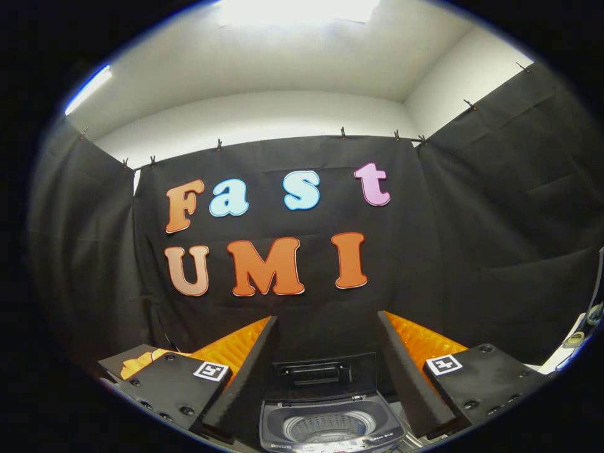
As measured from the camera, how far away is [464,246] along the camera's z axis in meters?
0.85

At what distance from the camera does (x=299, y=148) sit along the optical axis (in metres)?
1.14

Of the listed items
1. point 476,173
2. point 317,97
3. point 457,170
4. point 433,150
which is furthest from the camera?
point 317,97

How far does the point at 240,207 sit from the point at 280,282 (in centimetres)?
49.4

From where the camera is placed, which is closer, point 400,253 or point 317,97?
point 400,253

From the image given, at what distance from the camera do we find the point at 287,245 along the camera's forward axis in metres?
1.01

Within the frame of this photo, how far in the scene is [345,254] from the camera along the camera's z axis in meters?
1.01

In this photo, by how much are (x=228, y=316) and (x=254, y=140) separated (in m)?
1.21

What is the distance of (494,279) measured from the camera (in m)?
0.63

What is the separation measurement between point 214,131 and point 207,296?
4.904 feet

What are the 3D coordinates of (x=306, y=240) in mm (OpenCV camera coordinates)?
(20, 78, 1021)

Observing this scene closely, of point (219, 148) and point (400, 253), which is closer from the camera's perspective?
point (400, 253)

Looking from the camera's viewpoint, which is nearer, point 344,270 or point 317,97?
point 344,270

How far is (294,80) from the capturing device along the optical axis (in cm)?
155.2

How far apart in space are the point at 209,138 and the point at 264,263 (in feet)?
4.37

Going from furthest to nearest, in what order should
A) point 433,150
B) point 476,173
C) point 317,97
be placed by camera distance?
1. point 317,97
2. point 433,150
3. point 476,173

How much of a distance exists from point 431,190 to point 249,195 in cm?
109.6

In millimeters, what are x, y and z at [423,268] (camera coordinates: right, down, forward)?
(671, 269, 960)

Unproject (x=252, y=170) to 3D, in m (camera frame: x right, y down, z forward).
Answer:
(-0.289, -0.363, 1.101)

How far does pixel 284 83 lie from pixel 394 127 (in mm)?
1271

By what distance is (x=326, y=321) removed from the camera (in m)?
0.94

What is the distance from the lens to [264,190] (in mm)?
1073

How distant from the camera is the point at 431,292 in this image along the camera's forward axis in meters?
0.92
